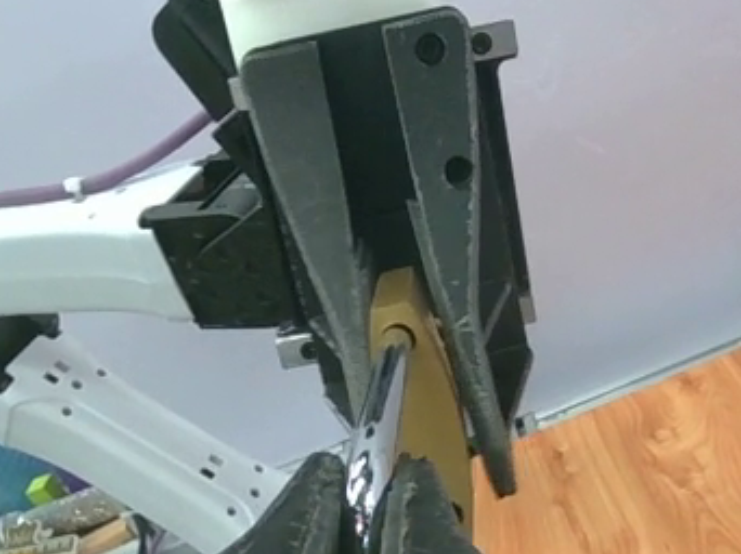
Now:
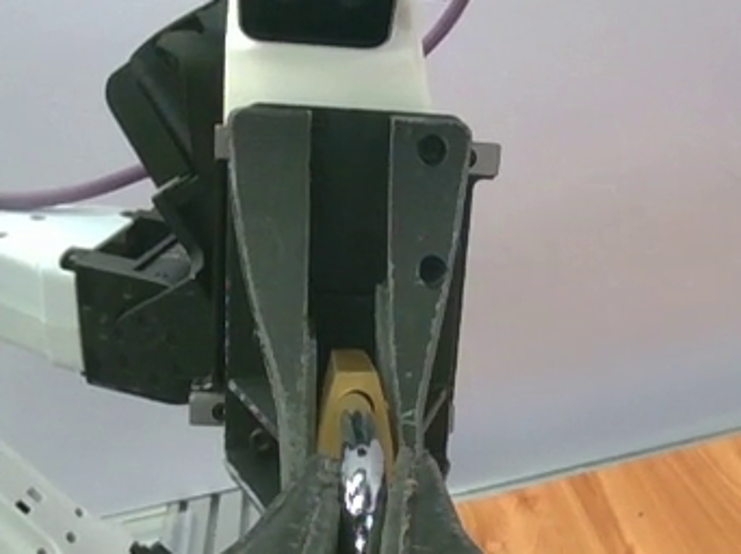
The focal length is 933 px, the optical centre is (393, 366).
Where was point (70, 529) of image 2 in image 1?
[252, 485]
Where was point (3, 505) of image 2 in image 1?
[190, 474]
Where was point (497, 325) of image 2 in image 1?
[631, 212]
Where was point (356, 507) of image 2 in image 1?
moved
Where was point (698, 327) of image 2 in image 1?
out of view
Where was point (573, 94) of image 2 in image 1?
out of view
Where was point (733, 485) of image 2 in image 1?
out of view
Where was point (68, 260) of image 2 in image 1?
moved
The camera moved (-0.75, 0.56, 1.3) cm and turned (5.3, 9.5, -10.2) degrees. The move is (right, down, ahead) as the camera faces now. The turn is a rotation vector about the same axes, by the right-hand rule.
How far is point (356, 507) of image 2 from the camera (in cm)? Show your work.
Same point in image 1: it moved, so can't triangulate
Depth by eye ~ 12.1 cm
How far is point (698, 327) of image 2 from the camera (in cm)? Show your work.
Same point in image 1: out of view, so can't triangulate
Depth by eye ~ 82.0 cm
